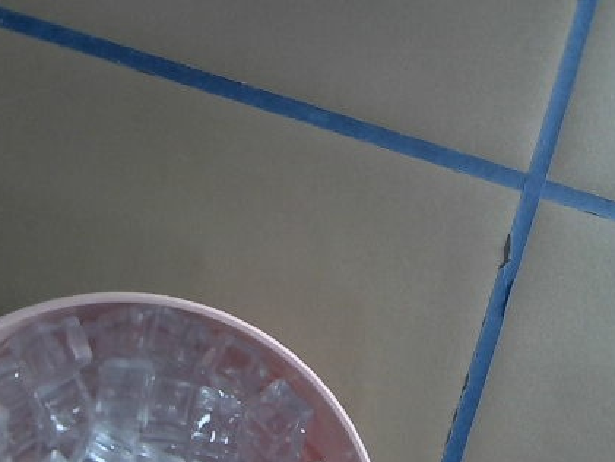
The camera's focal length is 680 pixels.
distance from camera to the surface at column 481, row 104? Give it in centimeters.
36.0 cm.
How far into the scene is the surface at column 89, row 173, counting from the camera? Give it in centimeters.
34.2 cm.
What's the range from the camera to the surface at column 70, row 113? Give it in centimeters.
33.9 cm.
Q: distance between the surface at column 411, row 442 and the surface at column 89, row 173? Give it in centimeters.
21.9 cm.
